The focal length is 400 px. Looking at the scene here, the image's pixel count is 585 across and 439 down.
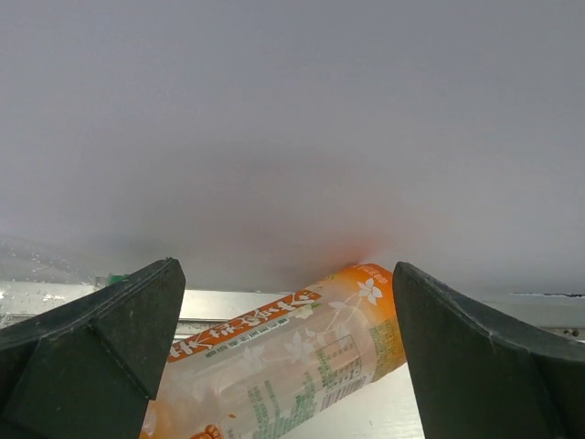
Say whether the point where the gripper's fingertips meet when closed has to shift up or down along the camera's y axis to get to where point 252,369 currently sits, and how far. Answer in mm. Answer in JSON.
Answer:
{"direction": "down", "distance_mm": 48}

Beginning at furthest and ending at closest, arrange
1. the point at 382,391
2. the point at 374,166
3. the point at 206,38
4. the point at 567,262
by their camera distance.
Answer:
the point at 567,262, the point at 382,391, the point at 374,166, the point at 206,38

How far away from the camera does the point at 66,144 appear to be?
0.445 ft

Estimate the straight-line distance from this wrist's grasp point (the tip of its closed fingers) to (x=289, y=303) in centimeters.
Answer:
6.4

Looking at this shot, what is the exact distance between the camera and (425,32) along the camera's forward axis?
108 millimetres

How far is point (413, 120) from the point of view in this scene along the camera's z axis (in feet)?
0.455

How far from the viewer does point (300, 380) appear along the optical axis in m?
0.179

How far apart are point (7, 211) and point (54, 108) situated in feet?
0.240

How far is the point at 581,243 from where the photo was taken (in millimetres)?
250

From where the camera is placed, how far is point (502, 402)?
6.6cm

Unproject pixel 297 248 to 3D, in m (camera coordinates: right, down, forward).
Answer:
(0.003, 0.016, 0.220)

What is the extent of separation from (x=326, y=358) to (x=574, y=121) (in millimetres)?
142

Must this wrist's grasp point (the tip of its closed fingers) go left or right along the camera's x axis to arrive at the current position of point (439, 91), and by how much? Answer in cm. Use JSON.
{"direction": "right", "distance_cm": 5.0}

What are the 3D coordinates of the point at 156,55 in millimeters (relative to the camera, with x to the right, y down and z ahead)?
(-37, -45, 109)

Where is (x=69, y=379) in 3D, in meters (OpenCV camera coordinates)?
(-0.044, 0.031, 0.078)

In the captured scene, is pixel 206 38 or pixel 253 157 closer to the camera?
pixel 206 38

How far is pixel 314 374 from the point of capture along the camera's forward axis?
18.2cm

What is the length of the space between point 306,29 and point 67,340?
92mm

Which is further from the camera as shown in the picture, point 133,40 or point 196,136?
point 196,136

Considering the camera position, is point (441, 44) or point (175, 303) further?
point (175, 303)

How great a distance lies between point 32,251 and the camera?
0.195 meters

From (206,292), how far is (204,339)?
0.077 meters

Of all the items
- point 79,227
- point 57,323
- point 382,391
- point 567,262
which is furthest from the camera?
point 567,262

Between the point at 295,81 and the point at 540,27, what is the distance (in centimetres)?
7.1

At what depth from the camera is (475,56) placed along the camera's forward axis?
117 millimetres

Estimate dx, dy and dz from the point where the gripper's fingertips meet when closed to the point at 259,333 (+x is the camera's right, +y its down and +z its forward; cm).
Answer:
(-1.3, 3.5, 3.7)
